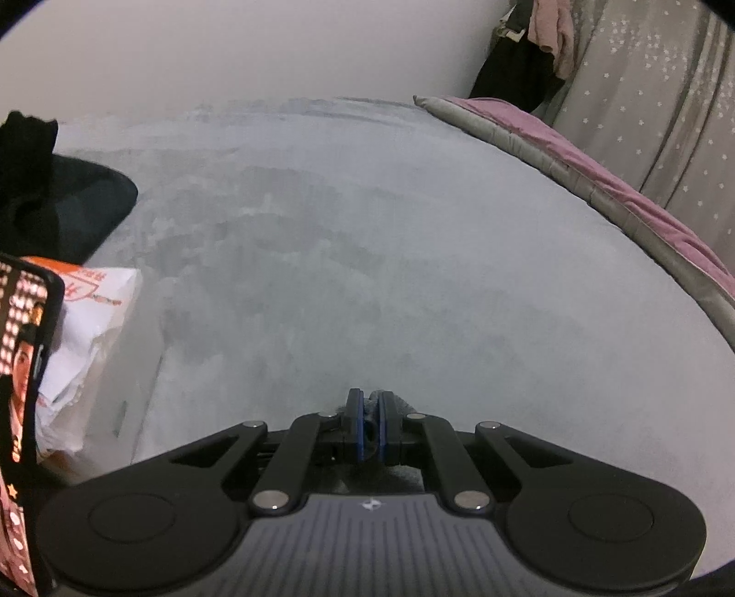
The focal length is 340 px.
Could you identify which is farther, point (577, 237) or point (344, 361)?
point (577, 237)

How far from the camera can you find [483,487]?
0.064 metres

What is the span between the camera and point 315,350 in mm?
186

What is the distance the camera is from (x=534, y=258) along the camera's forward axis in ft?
1.144

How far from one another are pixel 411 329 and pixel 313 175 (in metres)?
0.224

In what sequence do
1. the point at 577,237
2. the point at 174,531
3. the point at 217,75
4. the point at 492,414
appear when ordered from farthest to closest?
1. the point at 217,75
2. the point at 577,237
3. the point at 492,414
4. the point at 174,531

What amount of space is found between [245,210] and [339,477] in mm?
225

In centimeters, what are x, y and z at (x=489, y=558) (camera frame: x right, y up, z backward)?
(2.0, -4.0, -4.4)

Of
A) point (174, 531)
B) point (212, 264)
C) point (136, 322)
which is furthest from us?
point (212, 264)

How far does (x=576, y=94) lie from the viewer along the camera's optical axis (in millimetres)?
1488

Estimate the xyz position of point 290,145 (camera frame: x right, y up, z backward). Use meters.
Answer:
(-0.106, 0.225, -0.395)

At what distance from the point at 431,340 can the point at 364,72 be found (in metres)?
1.546

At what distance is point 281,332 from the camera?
18.9cm

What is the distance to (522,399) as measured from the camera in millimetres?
199

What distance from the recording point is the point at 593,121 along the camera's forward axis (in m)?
1.488

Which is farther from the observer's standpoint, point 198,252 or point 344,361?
point 198,252

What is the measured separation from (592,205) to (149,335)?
902 mm

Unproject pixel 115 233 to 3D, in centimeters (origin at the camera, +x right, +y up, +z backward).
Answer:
(-20.0, 6.7, -20.6)

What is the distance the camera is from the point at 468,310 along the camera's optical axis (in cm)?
24.7

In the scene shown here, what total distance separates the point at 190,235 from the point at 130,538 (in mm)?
231

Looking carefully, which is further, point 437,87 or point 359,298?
point 437,87

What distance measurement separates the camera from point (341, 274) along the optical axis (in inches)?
9.33

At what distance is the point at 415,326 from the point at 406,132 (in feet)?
1.756
